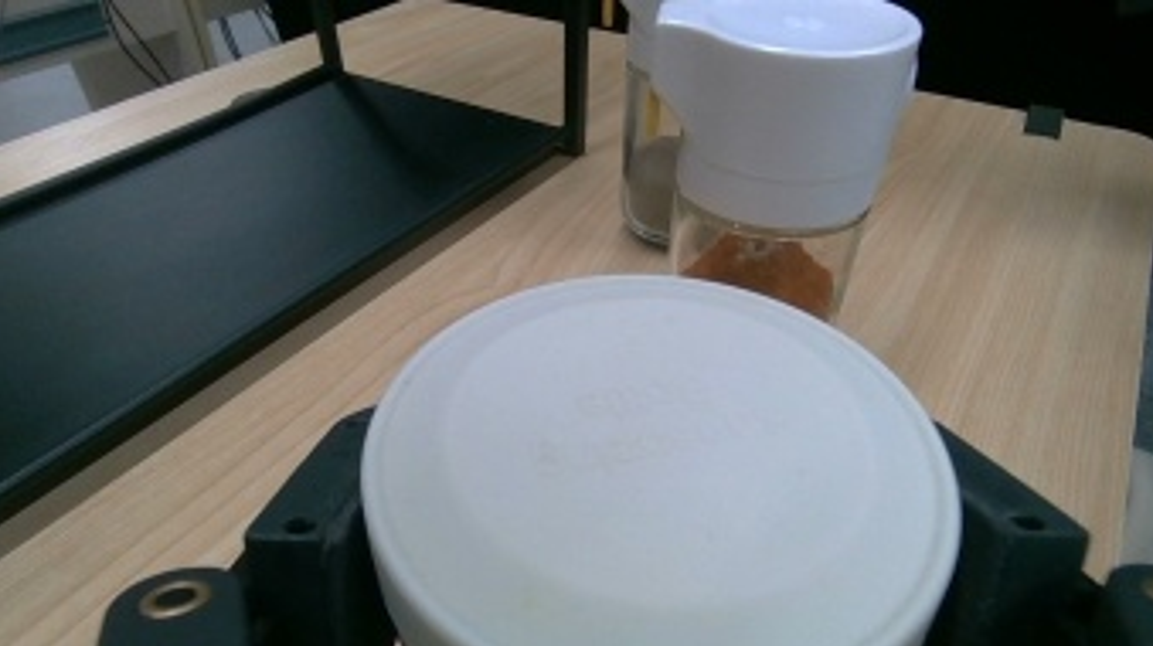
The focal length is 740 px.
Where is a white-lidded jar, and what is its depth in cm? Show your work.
Pixel: (658, 484)
Edges: (372, 545), (957, 545)
Size in pixels = 957 - 372 = 585 px
Actual size ≈ 5.1 cm
Depth = focal length × actual size / size in pixels = 740 × 5.1 / 585 = 6.5 cm
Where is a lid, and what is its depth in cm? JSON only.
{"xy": [783, 76], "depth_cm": 20.1}
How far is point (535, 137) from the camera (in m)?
0.44
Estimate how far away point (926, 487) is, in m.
0.07
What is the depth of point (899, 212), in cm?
39.9
